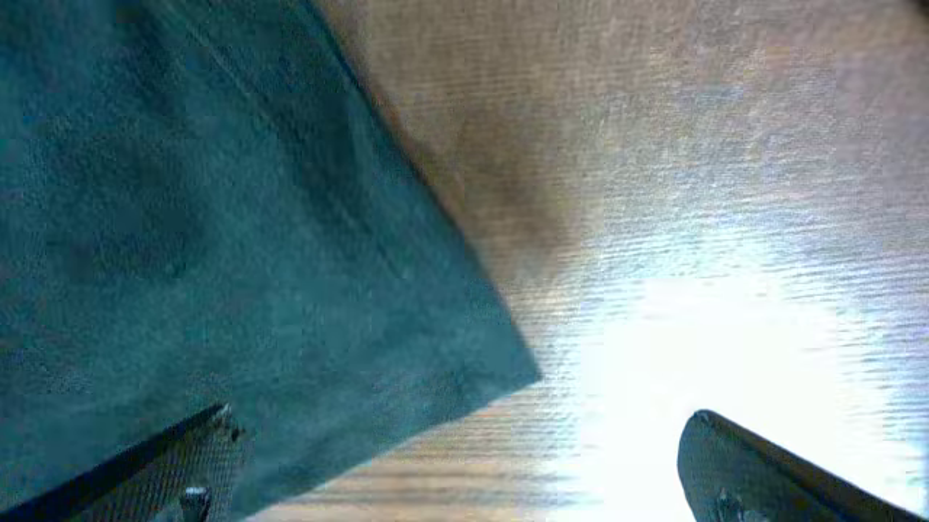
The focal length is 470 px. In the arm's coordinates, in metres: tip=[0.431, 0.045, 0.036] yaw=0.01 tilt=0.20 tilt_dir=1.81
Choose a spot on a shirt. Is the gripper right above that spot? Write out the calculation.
Shirt: pixel (189, 189)
Spot straight below the gripper: (467, 343)
Offset right in the image ≈ -0.077 m
Offset up in the image ≈ 0.044 m
Image right, in the arm's axes = (cos(yaw), sin(yaw)) = (cos(0.01), sin(0.01)) = (1.000, 0.010)
Image up, in the arm's axes = (-sin(yaw), cos(yaw)) = (-0.010, 1.000)
Move = offset right × image right + offset up × image up = -0.077 × (1.000, 0.010) + 0.044 × (-0.010, 1.000) = (-0.077, 0.043) m
Target = tip + move = (0.431, 0.045) + (-0.077, 0.043) = (0.354, 0.088) m
Length of the move = √((-0.077)² + 0.043²) = 0.088 m
Lined up (within 0.02 m)? 0.088 ≥ 0.02, so no
